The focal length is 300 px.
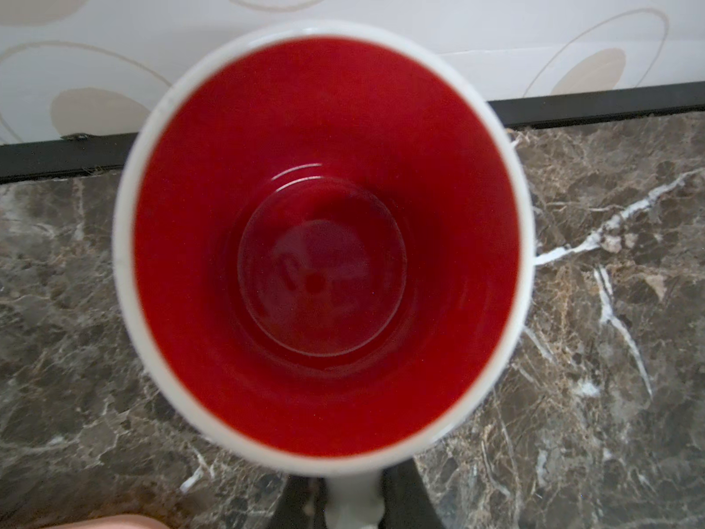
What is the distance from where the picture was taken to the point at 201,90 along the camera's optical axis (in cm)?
6.8

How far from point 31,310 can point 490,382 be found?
19.9 cm

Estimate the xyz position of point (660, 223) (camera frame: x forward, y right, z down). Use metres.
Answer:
(0.190, 0.198, -0.025)

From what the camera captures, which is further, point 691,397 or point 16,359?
point 691,397

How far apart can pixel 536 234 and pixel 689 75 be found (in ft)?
0.704

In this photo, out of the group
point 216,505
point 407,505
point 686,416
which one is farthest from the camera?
point 686,416

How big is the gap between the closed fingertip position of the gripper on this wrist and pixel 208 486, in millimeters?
86

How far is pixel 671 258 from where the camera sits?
0.606 feet

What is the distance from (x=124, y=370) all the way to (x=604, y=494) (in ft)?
0.804

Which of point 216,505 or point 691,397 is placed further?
point 691,397

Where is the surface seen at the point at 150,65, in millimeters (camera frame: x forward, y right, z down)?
(156, -107, -98)

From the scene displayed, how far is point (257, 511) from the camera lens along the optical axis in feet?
0.435

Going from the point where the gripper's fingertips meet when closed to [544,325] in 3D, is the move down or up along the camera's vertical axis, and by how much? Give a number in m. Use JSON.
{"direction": "up", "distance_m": 0.019}

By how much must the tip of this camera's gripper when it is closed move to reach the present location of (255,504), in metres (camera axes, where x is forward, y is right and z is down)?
(0.039, -0.043, 0.050)

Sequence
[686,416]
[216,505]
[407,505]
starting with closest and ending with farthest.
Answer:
[407,505], [216,505], [686,416]

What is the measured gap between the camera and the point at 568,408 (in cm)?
15.8

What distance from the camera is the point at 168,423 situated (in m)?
0.137

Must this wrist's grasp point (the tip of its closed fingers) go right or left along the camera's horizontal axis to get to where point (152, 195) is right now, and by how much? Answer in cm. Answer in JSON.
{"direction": "left", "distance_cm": 4.3}

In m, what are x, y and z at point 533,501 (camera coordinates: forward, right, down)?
(0.146, 0.090, 0.109)

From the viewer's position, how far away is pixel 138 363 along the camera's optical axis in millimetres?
141

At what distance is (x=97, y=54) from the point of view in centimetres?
14.6

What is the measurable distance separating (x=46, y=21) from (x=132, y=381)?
0.156 metres

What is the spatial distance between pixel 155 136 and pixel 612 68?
30.4cm

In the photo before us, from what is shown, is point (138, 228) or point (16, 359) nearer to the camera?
point (138, 228)

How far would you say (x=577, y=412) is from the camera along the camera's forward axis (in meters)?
0.158

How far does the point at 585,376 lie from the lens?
0.163 m

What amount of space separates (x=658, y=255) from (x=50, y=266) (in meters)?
0.344
